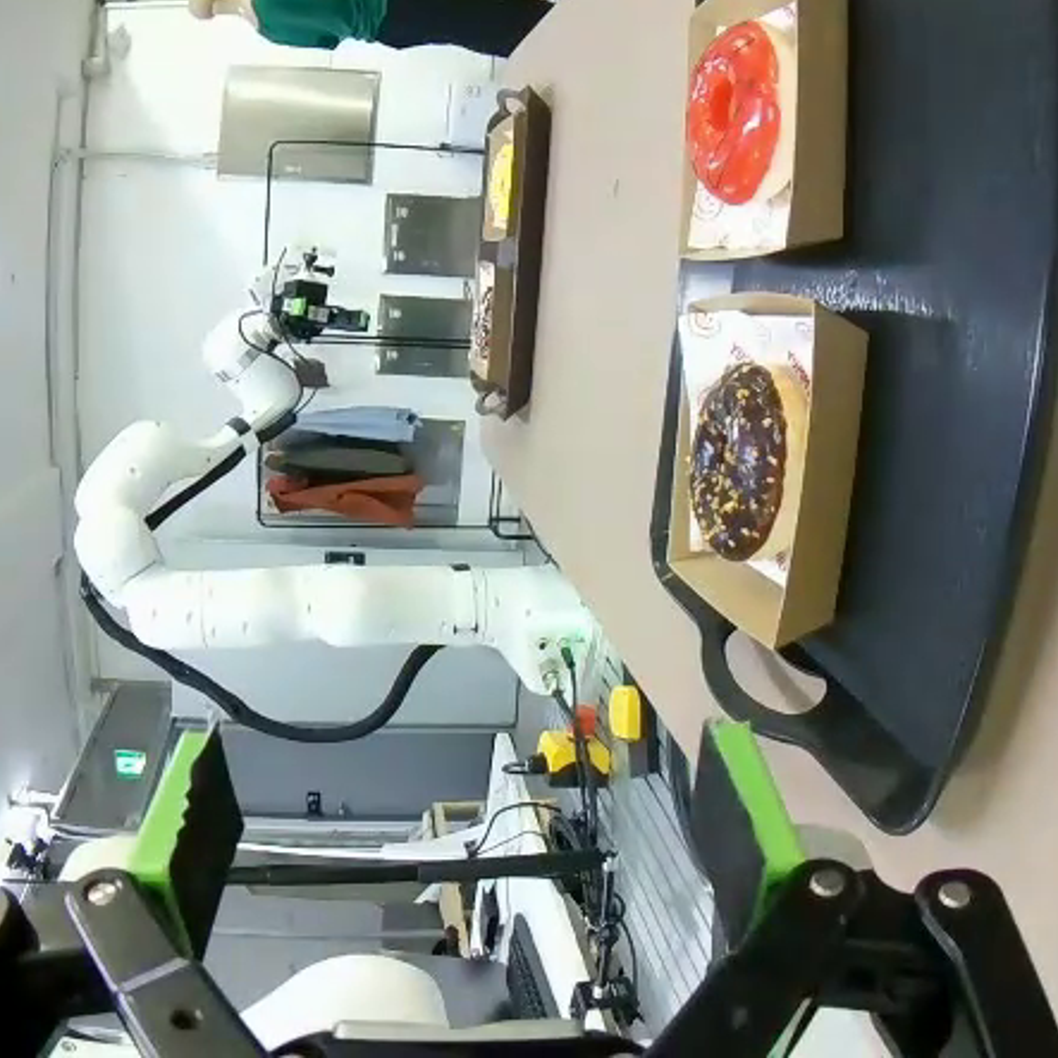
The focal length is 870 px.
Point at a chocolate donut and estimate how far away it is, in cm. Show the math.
Position in the image: (741, 462)
Edge pixels: (733, 560), (757, 366)
Size in the image = sqrt((757 - 733)**2 + (560 - 366)**2) = 195 px
Actual size ~ 8.7 cm
Depth = focal length * actual size / size in the image = 870 * 8.7 / 195 = 38.8 cm
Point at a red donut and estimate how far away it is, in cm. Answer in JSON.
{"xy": [736, 111], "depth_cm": 36.5}
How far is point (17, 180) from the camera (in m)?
3.340
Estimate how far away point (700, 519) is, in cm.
40.1
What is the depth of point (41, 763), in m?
3.956
